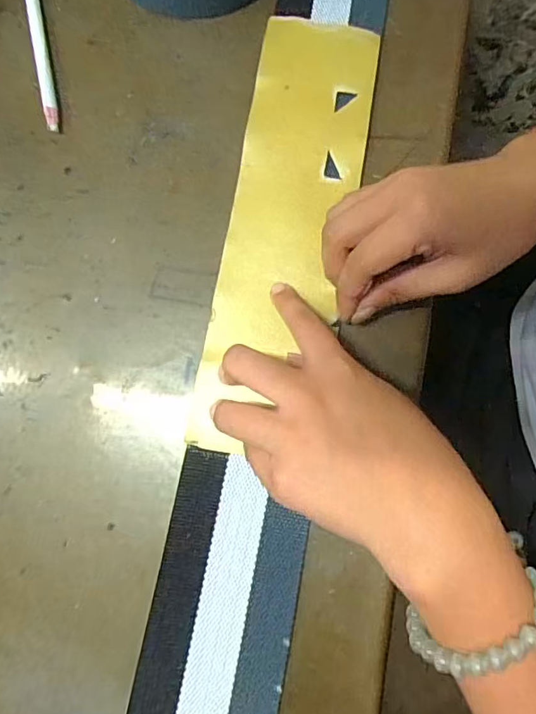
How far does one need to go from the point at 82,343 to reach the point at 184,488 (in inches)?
4.09

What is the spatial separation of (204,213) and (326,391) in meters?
0.149

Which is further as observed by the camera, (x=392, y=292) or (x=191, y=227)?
(x=191, y=227)

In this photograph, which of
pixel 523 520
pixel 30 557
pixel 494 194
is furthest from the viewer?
pixel 523 520

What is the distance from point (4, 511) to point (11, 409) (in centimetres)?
5.5

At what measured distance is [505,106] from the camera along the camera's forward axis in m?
0.654

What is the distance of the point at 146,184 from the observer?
0.313m

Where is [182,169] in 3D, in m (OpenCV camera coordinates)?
(-0.054, -0.121, 0.314)

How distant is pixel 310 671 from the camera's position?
0.899 feet

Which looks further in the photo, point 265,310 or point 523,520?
point 523,520

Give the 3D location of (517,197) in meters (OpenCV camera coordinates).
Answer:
(0.121, -0.078, 0.227)

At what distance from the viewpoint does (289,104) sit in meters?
0.305

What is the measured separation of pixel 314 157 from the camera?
0.989 feet

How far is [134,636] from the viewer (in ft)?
0.922

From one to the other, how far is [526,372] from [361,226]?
20.3 centimetres

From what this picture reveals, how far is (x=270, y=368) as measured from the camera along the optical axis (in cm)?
23.6

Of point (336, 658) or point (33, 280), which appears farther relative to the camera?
point (33, 280)

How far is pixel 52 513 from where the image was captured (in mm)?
294

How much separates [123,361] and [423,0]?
1.022 ft

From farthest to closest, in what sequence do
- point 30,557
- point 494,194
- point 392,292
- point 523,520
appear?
1. point 523,520
2. point 30,557
3. point 392,292
4. point 494,194

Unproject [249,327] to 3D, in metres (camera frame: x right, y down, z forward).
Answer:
(-0.010, -0.019, 0.296)

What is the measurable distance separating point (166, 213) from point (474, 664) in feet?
0.903

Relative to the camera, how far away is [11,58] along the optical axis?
33.0cm
